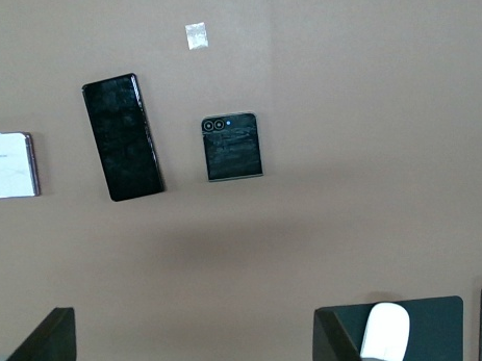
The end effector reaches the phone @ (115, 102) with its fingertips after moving 0.125 m left, 0.113 m up and 0.361 m forward.
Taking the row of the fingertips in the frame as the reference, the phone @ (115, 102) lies above it.
